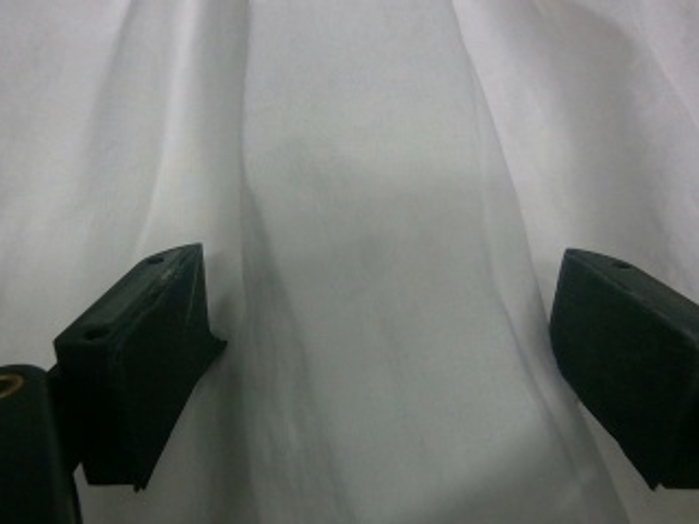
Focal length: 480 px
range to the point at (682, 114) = 0.167m
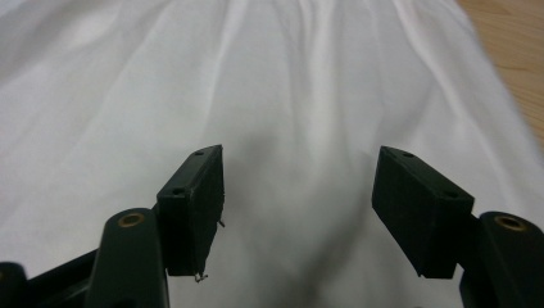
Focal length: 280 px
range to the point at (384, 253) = 0.116m
